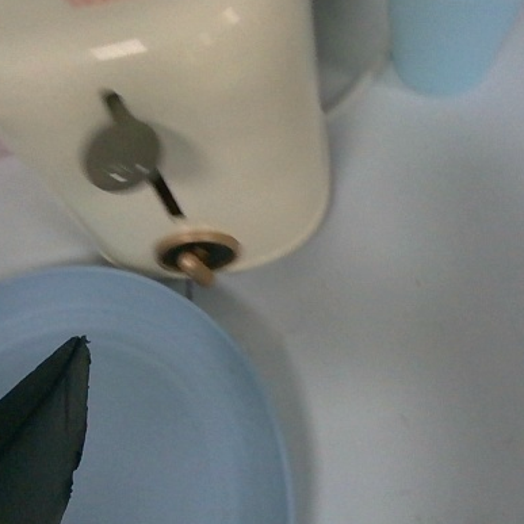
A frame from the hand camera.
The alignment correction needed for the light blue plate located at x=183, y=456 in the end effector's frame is 38 millimeters to the left and 165 millimeters down.
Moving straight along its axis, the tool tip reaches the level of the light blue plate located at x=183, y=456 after 95 millimeters.
